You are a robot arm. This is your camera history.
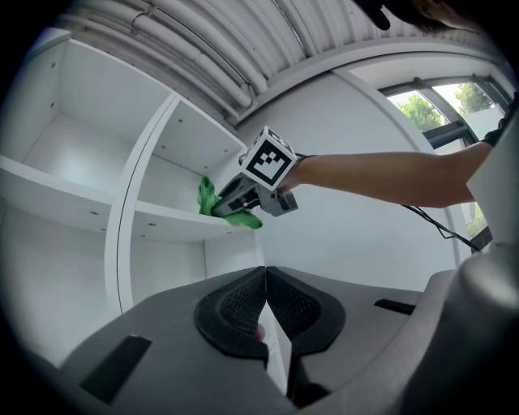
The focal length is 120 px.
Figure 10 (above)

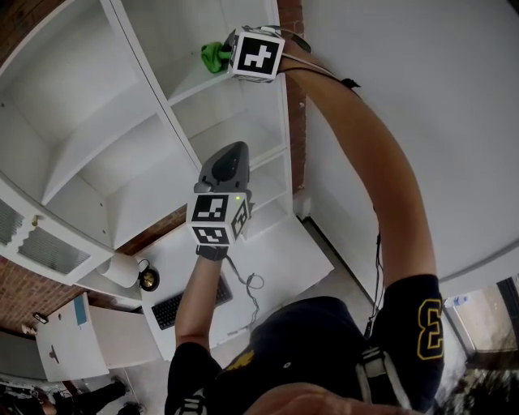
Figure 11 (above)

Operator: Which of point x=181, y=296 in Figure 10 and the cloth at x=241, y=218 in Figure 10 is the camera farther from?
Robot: the cloth at x=241, y=218 in Figure 10
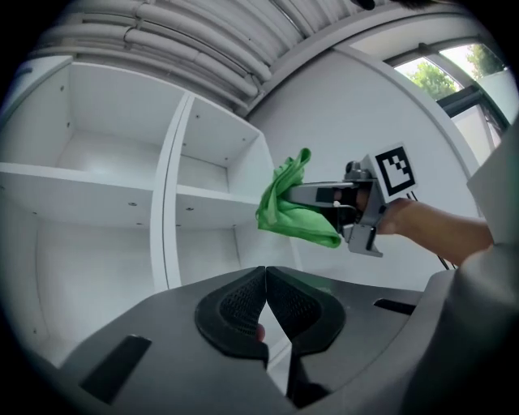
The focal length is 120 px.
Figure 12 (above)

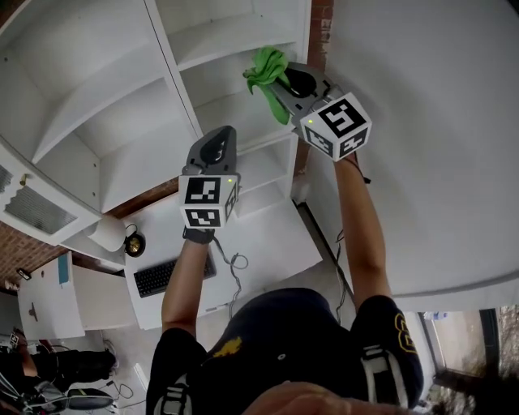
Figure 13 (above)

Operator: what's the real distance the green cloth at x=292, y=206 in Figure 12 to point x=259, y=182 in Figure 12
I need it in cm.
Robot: about 25.4 centimeters
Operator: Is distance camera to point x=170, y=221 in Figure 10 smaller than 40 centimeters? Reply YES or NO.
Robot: YES
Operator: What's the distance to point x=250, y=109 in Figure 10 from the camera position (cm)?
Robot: about 81.7 centimeters
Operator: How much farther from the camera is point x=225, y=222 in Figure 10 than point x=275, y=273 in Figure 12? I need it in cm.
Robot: 15.9 centimeters
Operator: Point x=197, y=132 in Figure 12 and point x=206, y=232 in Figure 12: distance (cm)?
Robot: about 35.2 centimeters
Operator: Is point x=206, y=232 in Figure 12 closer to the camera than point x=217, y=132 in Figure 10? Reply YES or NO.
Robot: NO
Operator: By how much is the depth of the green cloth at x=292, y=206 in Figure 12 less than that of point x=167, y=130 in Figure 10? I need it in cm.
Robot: 10.0 centimeters
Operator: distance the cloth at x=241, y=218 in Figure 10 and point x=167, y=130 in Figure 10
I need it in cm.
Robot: about 36.5 centimeters
